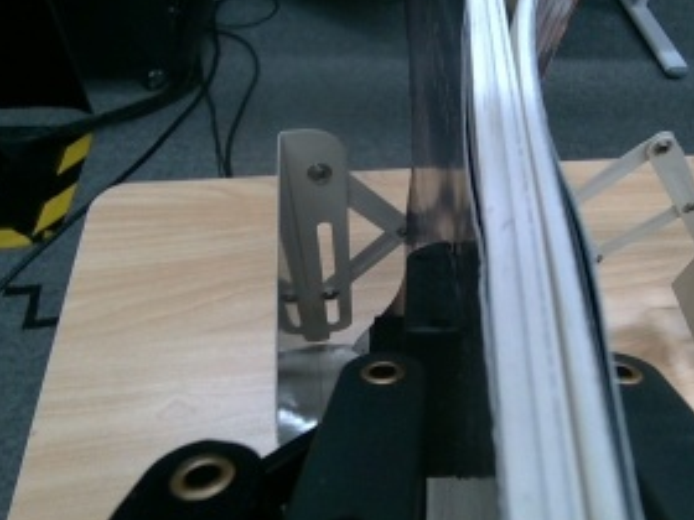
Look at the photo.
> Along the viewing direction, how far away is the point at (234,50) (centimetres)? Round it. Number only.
154
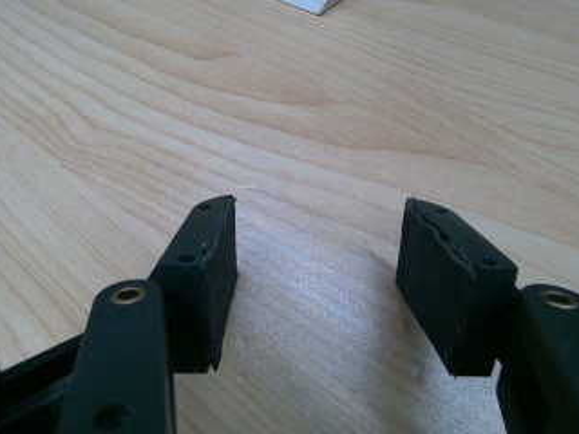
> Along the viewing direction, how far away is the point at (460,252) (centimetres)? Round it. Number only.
7
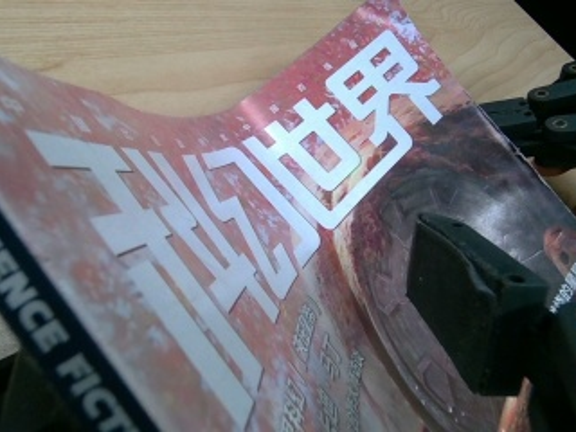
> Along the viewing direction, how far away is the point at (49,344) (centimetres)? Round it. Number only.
3
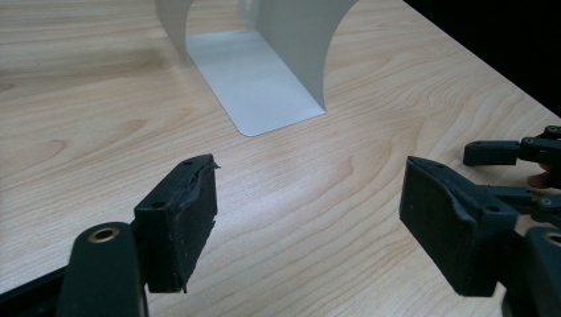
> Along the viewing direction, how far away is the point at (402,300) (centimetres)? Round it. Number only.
18
